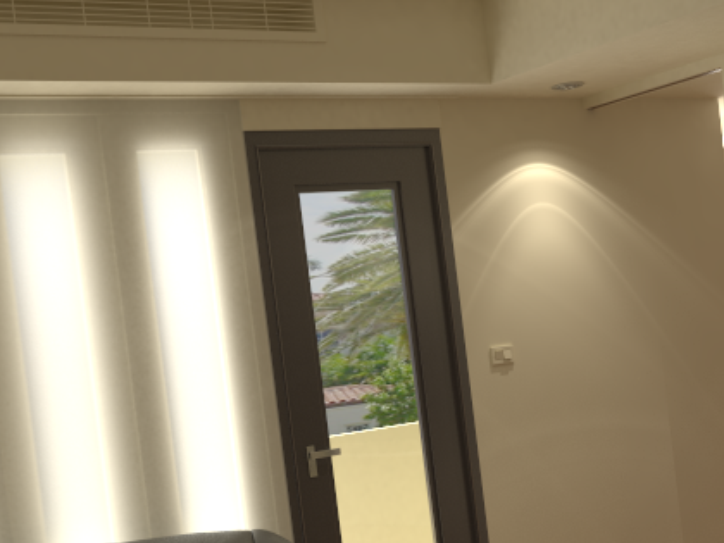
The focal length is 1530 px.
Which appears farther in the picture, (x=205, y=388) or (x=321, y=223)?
(x=321, y=223)

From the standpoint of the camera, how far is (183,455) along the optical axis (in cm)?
601

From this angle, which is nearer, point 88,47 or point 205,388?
point 88,47

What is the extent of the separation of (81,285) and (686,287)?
3.24 m

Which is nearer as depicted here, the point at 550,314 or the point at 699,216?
the point at 550,314

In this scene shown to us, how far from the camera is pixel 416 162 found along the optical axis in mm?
6850

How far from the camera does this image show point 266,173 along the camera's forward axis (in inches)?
253

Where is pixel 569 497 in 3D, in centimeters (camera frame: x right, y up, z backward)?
(97, -106, -709)

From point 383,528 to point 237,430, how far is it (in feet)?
2.85

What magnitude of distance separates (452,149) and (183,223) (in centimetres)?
142

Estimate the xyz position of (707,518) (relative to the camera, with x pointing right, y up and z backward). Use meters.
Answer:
(1.74, -1.24, -7.56)

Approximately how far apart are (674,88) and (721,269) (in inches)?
39.3

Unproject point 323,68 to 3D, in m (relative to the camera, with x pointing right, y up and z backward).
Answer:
(-0.15, 0.81, -6.25)

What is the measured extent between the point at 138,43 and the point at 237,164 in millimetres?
718

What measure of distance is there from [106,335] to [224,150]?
3.05ft

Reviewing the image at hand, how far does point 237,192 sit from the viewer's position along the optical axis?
20.6 ft

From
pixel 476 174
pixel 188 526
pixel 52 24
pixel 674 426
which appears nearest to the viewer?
pixel 52 24

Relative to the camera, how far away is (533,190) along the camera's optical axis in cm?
718

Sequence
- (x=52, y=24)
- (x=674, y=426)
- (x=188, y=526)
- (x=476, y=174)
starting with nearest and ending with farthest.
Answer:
(x=52, y=24), (x=188, y=526), (x=476, y=174), (x=674, y=426)

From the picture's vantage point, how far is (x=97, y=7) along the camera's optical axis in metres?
5.97

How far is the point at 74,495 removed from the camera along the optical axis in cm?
574

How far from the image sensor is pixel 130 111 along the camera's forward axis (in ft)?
19.9

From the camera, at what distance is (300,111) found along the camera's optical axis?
21.3 ft
